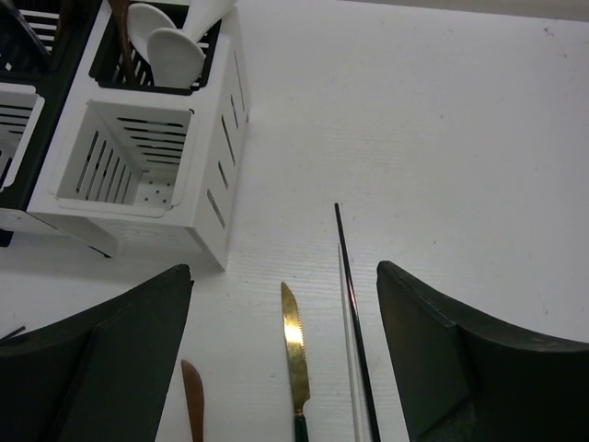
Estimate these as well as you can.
Relative to the brown knife located at (191, 397), pixel (468, 270) is further back by 5 centimetres.
Relative to pixel (467, 350), the white container located at (130, 157) is further back by 25 centimetres.
Relative to pixel (37, 153), the black chopstick located at (352, 295) is further back by 11 centimetres.
Relative to pixel (525, 174), pixel (382, 26) is further back by 6 centimetres.
Relative to pixel (187, 115), the gold knife located at (294, 354) is further back by 7 centimetres.
Seen from the camera, pixel (32, 203) lies at a depth of 23 centimetres.
